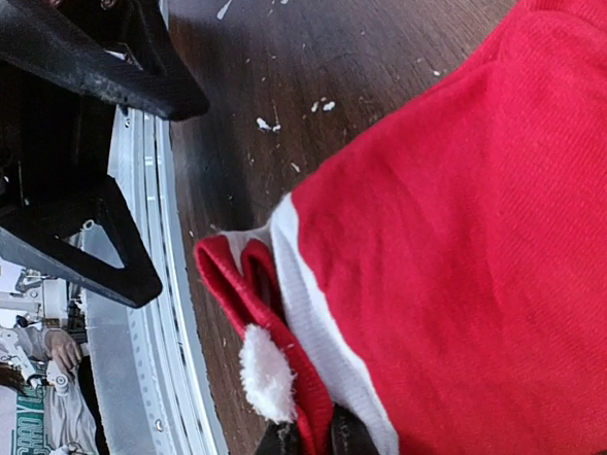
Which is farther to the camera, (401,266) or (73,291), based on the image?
(73,291)

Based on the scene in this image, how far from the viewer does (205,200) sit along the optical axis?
17.0cm

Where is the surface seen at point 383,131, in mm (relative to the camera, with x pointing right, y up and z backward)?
(19, 22, -78)

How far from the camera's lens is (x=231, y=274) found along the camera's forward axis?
8.3 centimetres

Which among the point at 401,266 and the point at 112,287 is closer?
the point at 401,266

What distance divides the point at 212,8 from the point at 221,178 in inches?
4.92

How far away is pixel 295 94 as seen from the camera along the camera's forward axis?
4.76 inches

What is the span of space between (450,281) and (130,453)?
44.1 cm

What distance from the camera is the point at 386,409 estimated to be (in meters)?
0.070

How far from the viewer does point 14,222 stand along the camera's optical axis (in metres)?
0.107

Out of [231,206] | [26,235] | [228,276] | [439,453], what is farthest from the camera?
[231,206]

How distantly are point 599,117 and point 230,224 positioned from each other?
13.6 centimetres

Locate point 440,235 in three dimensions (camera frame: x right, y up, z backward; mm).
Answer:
(28, -2, -67)

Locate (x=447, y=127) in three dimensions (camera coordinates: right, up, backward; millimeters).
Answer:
(30, 21, -67)

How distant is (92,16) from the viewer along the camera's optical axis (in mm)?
89

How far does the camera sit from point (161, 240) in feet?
0.726

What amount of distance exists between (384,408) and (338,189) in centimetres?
5.2

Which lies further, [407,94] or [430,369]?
[407,94]

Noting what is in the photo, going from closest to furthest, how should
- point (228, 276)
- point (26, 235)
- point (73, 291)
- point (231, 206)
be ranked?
point (228, 276) → point (26, 235) → point (231, 206) → point (73, 291)

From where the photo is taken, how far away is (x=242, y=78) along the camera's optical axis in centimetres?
15.2

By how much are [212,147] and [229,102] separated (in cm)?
2.4

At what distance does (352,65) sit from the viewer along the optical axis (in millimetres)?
101
